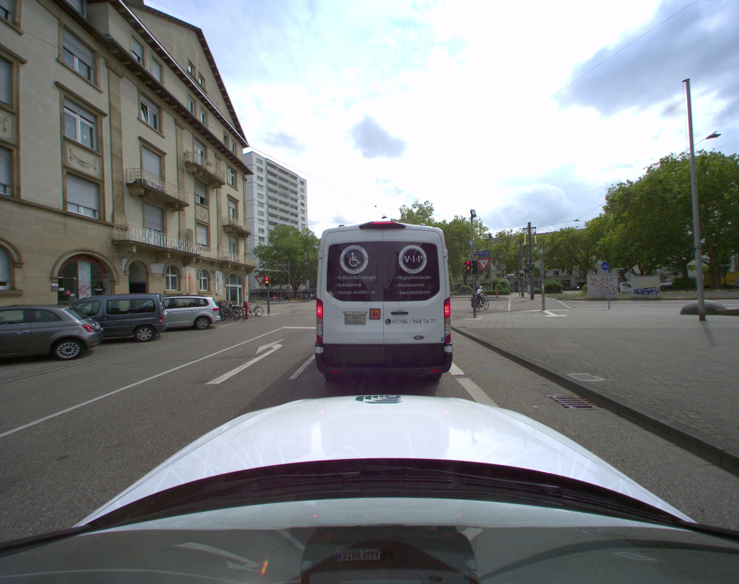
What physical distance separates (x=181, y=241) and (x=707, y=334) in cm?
2691

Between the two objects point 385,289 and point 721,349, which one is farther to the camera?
point 721,349

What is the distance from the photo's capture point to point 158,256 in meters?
18.2

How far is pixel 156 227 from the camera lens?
61.5ft

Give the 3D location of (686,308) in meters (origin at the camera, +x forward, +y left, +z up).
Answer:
(11.45, -12.93, -0.73)

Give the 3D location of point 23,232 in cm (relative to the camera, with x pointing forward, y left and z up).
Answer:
(1145, 1455, 237)

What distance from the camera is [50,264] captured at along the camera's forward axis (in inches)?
486

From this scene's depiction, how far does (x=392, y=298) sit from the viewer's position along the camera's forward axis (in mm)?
3917

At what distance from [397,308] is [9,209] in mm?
16906

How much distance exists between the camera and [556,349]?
6.18 m

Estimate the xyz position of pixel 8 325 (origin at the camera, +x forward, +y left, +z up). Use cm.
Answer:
(699, 927, -88)

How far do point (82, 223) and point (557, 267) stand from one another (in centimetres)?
9170

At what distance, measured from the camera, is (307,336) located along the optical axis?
32.3 ft

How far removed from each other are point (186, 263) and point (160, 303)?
39.6ft

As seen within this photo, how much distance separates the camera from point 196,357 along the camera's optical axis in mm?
7423

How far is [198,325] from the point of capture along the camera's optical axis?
13429 millimetres

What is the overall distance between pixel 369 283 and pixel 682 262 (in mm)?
71025

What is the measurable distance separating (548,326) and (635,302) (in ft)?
57.5

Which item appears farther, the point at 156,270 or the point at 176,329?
the point at 156,270

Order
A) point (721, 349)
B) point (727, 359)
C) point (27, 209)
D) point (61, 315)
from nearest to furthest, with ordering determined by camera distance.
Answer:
point (727, 359)
point (721, 349)
point (61, 315)
point (27, 209)

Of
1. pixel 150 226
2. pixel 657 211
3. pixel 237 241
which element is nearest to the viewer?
pixel 150 226

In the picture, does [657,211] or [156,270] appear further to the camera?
[657,211]

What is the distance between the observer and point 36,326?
7288 millimetres
